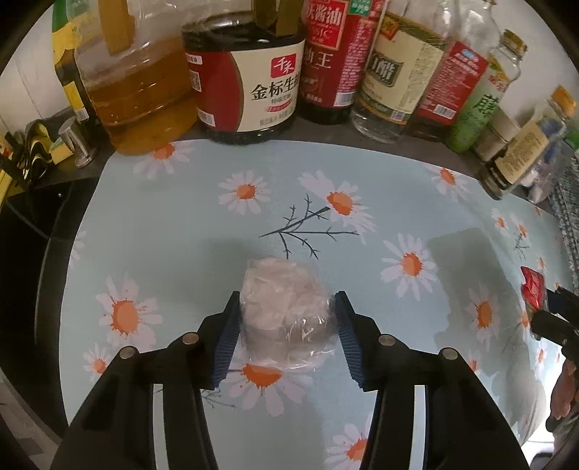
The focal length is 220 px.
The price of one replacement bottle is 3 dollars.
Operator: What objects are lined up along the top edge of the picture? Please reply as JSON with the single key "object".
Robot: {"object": "bottles and jars"}
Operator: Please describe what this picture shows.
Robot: A black gripper is positioned around a crumpled, translucent object on a pale blue floral surface, with a row of bottles and jars along the back.
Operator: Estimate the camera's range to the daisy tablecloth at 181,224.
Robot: The camera is separated from the daisy tablecloth at 181,224 by 155 mm.
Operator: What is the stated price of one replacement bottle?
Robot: The stated price is 3 dollars.
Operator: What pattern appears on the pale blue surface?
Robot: White daisies with orange centres
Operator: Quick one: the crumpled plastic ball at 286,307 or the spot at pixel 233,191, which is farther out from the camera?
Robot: Ranking the spot at pixel 233,191 and the crumpled plastic ball at 286,307 by depth, the farther comes out as the spot at pixel 233,191.
